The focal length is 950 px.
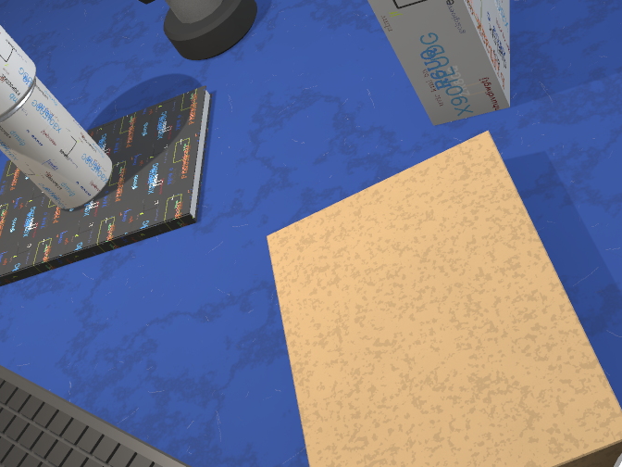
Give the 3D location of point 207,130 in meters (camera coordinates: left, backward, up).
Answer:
(0.096, -0.883, 0.096)

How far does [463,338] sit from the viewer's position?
57.5 centimetres

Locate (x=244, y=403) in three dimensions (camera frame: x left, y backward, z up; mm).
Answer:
(46, -665, -118)

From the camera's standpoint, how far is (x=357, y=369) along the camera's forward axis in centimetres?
59.6

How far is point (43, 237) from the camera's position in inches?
34.45

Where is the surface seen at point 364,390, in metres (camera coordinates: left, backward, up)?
(-0.033, -0.584, -0.096)

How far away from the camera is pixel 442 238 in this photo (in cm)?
63.0

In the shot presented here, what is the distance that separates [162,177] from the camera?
84.9cm

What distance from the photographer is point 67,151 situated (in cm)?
83.7

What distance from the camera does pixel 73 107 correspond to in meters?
1.020

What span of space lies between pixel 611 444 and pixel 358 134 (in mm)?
365

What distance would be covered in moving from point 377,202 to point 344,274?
2.45 inches

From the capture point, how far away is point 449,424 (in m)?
0.544

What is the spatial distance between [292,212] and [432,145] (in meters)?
0.122

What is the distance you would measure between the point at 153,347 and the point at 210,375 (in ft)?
0.224

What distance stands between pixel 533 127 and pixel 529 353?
21.5 centimetres

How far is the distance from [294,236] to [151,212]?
0.183 meters

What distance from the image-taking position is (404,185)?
0.676 m
